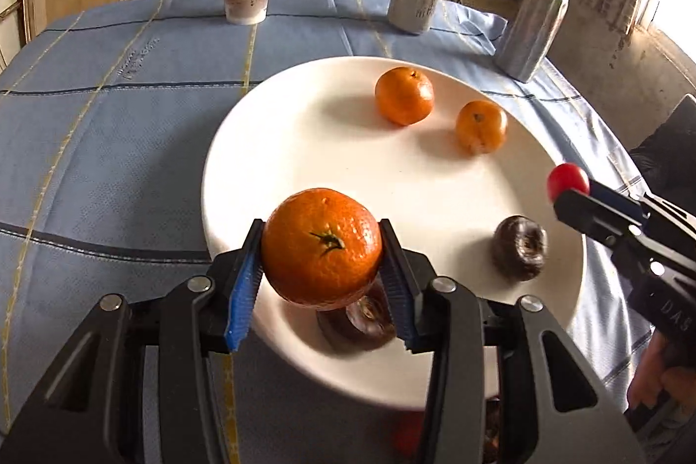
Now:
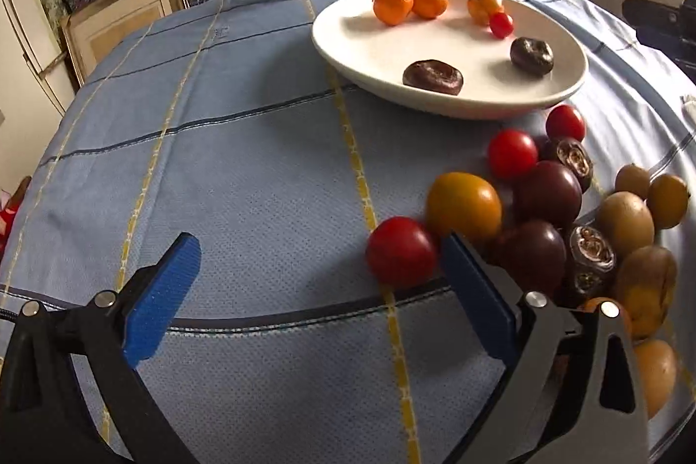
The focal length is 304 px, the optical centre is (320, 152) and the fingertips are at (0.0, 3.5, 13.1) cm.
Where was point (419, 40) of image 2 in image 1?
[372, 171]
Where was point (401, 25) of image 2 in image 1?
[354, 133]
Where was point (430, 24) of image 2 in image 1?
[396, 137]
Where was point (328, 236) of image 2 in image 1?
out of view
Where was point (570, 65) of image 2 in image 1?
[564, 269]
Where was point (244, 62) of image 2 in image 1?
[135, 137]
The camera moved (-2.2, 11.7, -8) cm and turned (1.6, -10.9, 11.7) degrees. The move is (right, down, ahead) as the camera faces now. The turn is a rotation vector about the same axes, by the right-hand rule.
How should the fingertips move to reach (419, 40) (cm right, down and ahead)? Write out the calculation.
Same point in image 1: (372, 171)
Lens distortion: too large to triangulate
Depth by eye ≈ 27.1 cm
Right of the camera ≈ 9.7 cm
Down from the camera ≈ -11.0 cm
Offset = (right, down, depth) − fingertips = (9.7, -11.0, 27.1) − (0.0, 3.5, 13.1) = (9.7, -14.5, 14.0) cm
Would closing now pinch that exact spot? no
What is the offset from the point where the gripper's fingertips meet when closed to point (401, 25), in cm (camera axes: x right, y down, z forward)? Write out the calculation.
Same point in image 1: (354, 133)
Lens distortion: too large to triangulate
Depth by eye ≈ 29.6 cm
Right of the camera ≈ 8.7 cm
Down from the camera ≈ -13.6 cm
Offset = (right, down, depth) − fingertips = (8.7, -13.6, 29.6) − (0.0, 3.5, 13.1) = (8.7, -17.1, 16.5) cm
Would closing now pinch that exact spot? no
